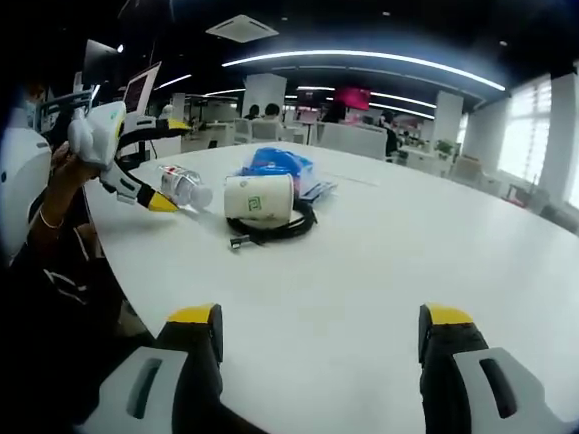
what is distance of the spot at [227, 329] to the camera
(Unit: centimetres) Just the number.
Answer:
14.4
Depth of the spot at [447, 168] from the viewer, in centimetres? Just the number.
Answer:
230.7
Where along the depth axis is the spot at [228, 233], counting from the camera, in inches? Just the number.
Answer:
10.8
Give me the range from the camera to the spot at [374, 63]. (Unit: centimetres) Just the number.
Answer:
336.9
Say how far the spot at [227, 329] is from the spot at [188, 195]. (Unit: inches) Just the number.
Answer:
9.3
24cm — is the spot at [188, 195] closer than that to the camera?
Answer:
no
